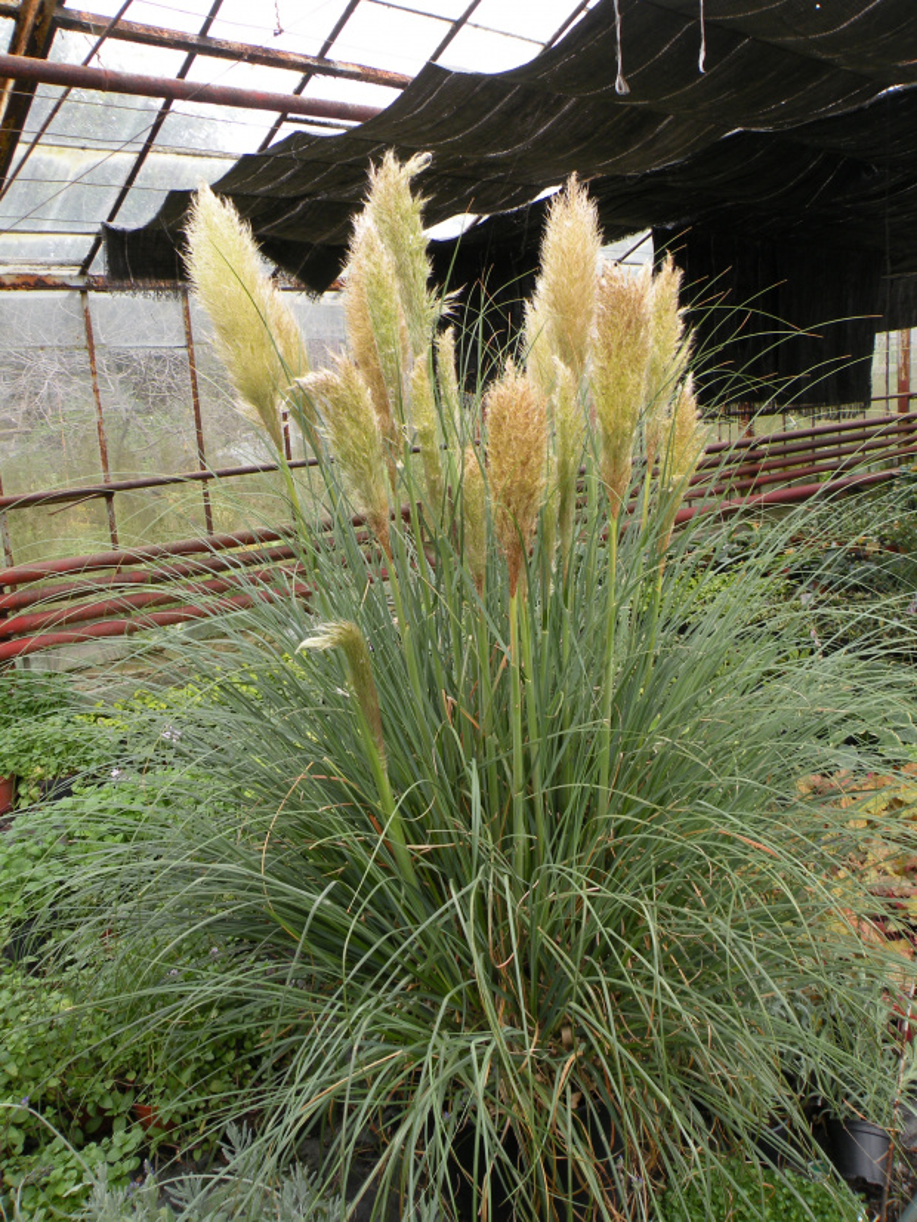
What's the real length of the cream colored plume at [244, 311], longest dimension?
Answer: 0.48 metres
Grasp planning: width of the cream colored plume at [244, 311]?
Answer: 0.13 metres
